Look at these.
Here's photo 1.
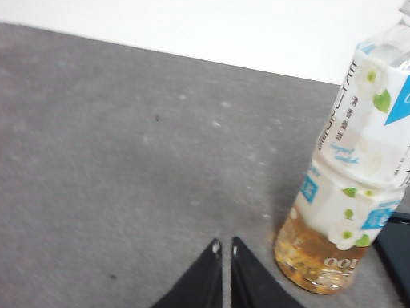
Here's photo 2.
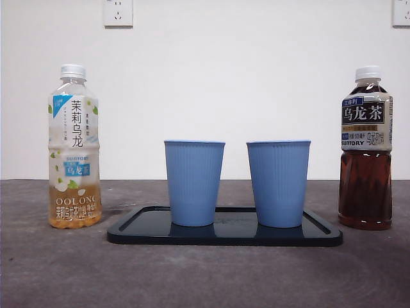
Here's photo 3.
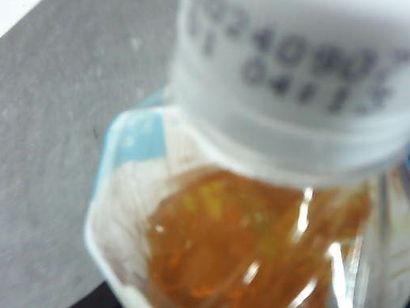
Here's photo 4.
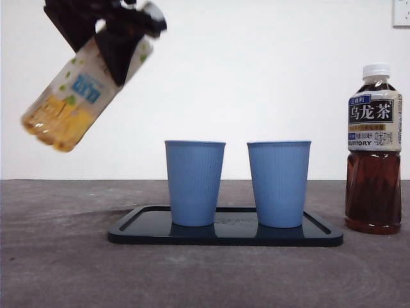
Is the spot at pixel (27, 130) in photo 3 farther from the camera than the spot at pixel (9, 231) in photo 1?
Yes
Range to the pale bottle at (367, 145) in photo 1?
20.3 cm
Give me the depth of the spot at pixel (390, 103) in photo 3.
24.4 cm
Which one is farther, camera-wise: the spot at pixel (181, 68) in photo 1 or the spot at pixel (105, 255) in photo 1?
The spot at pixel (181, 68) in photo 1
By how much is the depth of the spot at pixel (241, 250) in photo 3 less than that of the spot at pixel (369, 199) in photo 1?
9.0 cm
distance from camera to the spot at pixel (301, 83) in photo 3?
26.9 cm
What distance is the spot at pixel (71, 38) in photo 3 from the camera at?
55.2 cm
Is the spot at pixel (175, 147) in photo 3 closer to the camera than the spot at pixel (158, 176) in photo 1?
Yes
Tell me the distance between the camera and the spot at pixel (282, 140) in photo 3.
25.4 cm
